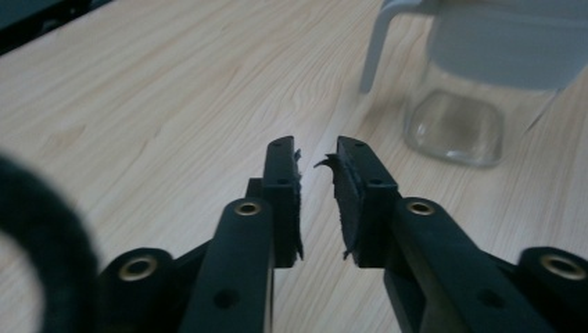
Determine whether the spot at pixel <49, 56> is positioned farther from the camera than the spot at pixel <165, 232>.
Yep.
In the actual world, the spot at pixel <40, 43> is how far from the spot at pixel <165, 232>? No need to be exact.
Just about 32 centimetres.
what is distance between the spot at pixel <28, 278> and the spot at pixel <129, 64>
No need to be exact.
Around 22 centimetres.
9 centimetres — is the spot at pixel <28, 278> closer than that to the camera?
Nope.
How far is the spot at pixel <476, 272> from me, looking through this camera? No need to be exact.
Around 6 centimetres.
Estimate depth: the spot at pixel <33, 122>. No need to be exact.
The depth is 26 centimetres.
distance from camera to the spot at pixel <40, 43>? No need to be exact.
I'd say 35 centimetres.
